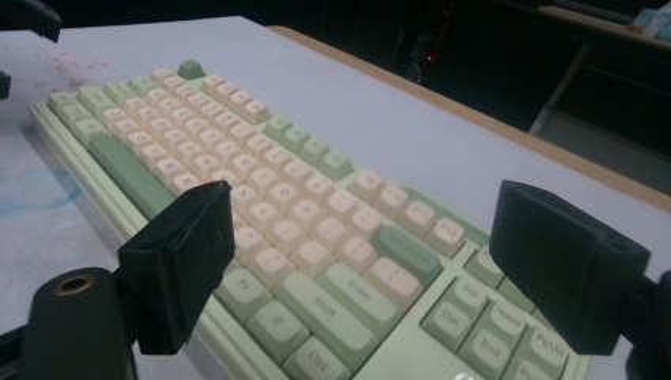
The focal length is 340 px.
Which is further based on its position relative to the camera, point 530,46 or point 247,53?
point 530,46

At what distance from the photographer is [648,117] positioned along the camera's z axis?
1.215 meters

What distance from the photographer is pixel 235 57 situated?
44.0 centimetres

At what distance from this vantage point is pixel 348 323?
145 mm

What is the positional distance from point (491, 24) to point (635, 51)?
0.794m

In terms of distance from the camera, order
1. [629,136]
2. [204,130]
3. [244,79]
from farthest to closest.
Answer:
1. [629,136]
2. [244,79]
3. [204,130]

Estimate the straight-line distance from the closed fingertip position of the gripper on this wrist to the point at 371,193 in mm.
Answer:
101

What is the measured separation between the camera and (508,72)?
4.970ft

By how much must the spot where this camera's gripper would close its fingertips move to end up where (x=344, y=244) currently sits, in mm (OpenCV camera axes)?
(-2, 25, 69)

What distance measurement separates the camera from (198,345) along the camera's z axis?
0.157 m

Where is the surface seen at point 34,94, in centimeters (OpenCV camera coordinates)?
(-25.7, -8.3, 29.2)

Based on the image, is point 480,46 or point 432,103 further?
point 480,46

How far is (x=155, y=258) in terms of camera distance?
0.061 m

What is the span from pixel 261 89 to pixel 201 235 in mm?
333

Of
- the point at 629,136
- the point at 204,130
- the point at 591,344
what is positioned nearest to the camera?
the point at 591,344

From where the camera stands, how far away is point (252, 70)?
416 mm

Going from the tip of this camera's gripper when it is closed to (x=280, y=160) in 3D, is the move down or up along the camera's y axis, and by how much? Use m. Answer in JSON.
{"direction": "up", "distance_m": 0.023}

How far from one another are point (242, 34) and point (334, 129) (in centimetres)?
29.0

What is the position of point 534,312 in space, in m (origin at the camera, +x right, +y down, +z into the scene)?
(0.100, 0.060, 0.167)

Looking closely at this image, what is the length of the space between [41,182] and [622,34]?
1209 mm

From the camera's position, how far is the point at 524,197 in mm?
84

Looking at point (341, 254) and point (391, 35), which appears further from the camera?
point (391, 35)

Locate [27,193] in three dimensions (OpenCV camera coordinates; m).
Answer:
(-0.187, 0.002, 0.208)

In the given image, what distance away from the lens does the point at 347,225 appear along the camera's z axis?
194 mm

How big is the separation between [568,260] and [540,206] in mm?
13

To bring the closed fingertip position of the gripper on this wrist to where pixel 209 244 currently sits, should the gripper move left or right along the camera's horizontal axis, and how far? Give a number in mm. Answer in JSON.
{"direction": "left", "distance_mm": 37}

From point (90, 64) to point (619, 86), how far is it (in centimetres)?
160.0
